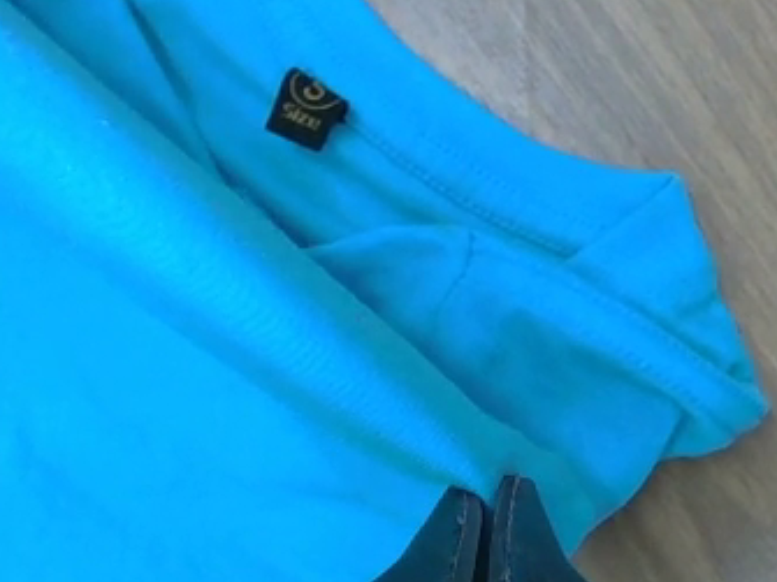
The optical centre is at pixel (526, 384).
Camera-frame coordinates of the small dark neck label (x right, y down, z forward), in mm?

[-50, -63, 209]

